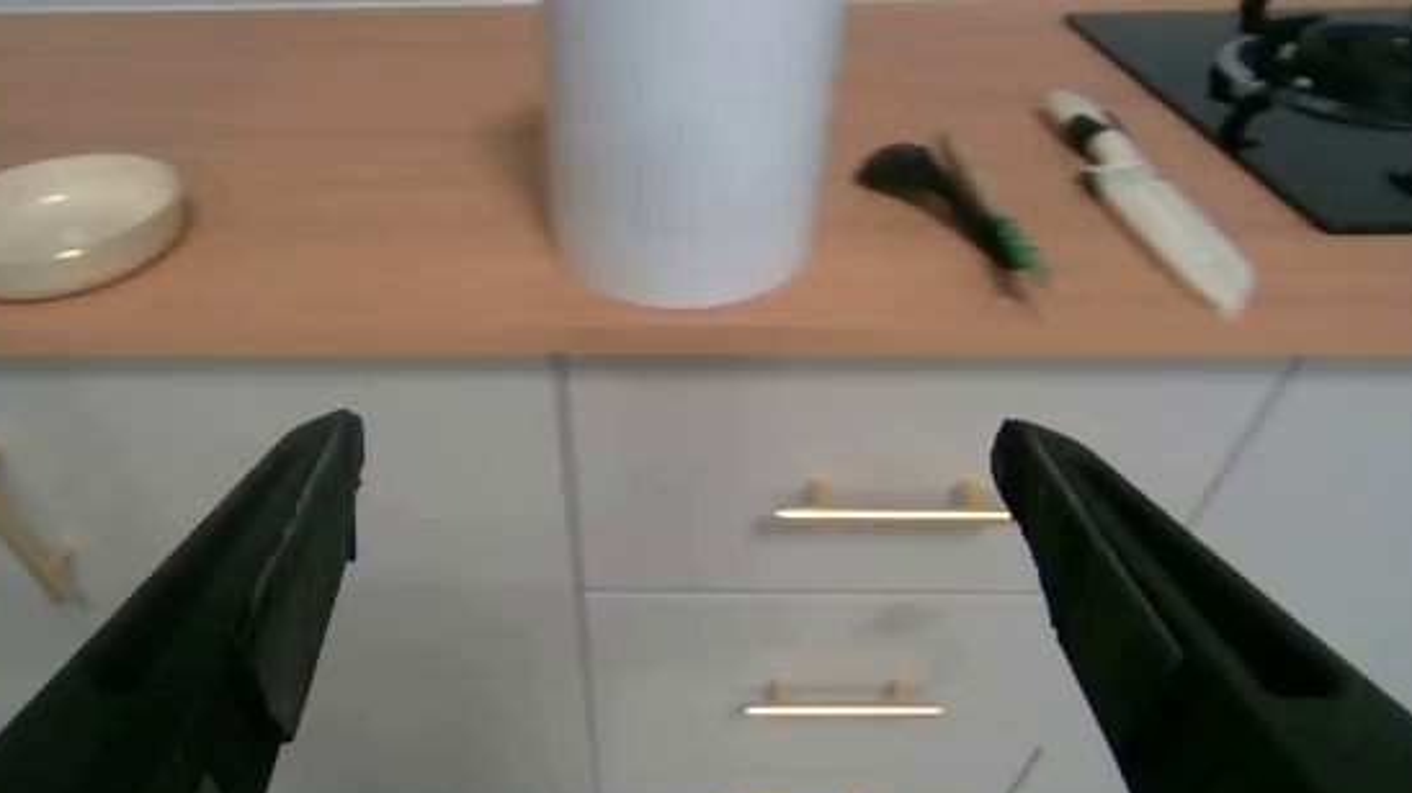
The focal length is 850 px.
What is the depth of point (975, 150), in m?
0.511
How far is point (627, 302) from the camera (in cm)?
42.6
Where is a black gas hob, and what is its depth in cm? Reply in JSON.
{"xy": [1294, 75], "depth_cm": 57.6}
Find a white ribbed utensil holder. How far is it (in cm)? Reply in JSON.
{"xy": [689, 142], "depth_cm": 37.1}
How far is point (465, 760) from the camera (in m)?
0.819
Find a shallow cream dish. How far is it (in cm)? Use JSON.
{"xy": [52, 220], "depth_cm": 48.0}
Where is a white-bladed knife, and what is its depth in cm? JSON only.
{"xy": [1145, 199], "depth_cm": 44.9}
